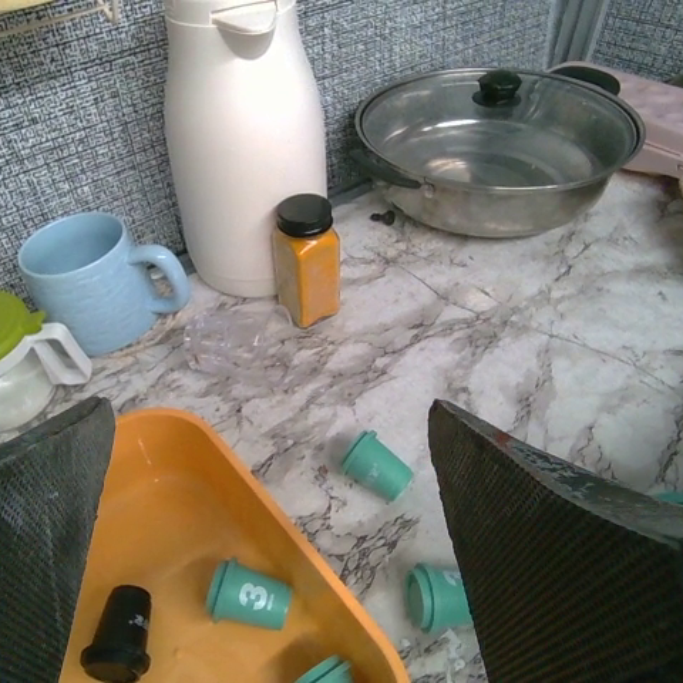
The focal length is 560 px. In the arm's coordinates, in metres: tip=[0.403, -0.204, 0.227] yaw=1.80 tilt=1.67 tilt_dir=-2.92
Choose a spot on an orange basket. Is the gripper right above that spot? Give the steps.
Orange basket: at (181, 508)
Going straight down, the gripper lands at: (293, 658)
Error right in the image ≈ -0.072 m
Error up in the image ≈ 0.092 m
Image right, in the arm's axes = (cos(yaw), sin(yaw)) = (cos(1.80), sin(1.80)) = (-0.227, 0.974)
Image up, in the arm's axes = (-sin(yaw), cos(yaw)) = (-0.974, -0.227)
Move = error right × image right + error up × image up = -0.072 × (-0.227, 0.974) + 0.092 × (-0.974, -0.227) = (-0.073, -0.091) m
New position = tip + move = (0.403, -0.204) + (-0.073, -0.091) = (0.330, -0.295) m
Distance to move = √((-0.073)² + (-0.091)²) = 0.117 m
Lined up (within 0.02 m)? 0.117 ≥ 0.02, so no
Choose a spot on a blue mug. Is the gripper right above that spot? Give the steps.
Blue mug: at (93, 298)
Going straight down, the gripper lands at: (293, 658)
Error right in the image ≈ -0.147 m
Error up in the image ≈ 0.242 m
Image right, in the arm's axes = (cos(yaw), sin(yaw)) = (cos(1.80), sin(1.80)) = (-0.227, 0.974)
Image up, in the arm's axes = (-sin(yaw), cos(yaw)) = (-0.974, -0.227)
Move = error right × image right + error up × image up = -0.147 × (-0.227, 0.974) + 0.242 × (-0.974, -0.227) = (-0.202, -0.198) m
New position = tip + move = (0.403, -0.204) + (-0.202, -0.198) = (0.201, -0.402) m
Distance to move = √((-0.202)² + (-0.198)²) = 0.283 m
Lined up (within 0.02 m)? 0.283 ≥ 0.02, so no
